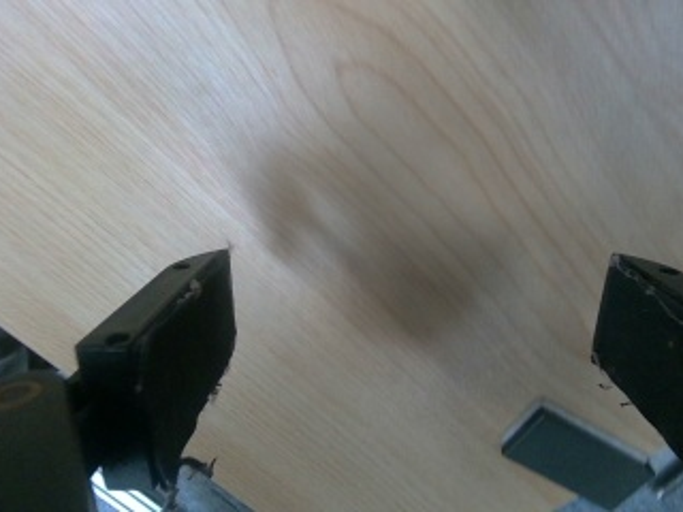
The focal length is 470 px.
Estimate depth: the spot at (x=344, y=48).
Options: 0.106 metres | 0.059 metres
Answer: 0.106 metres
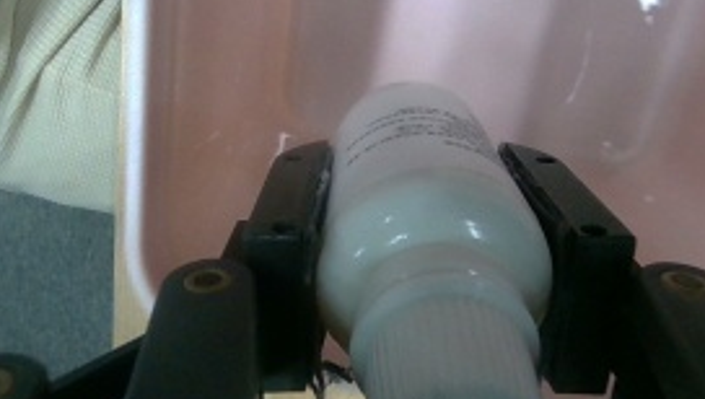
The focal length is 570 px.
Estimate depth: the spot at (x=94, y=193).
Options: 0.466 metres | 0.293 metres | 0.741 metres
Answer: 0.293 metres
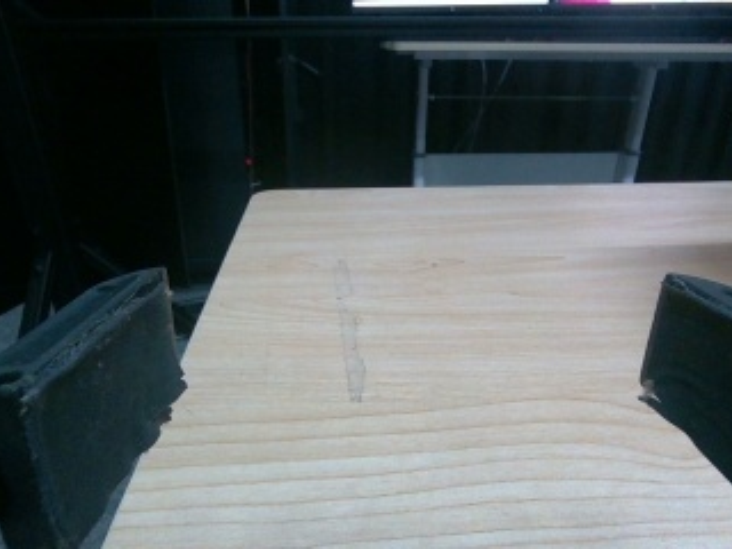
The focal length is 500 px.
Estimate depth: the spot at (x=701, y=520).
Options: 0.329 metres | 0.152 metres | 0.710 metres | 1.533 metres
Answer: 0.152 metres
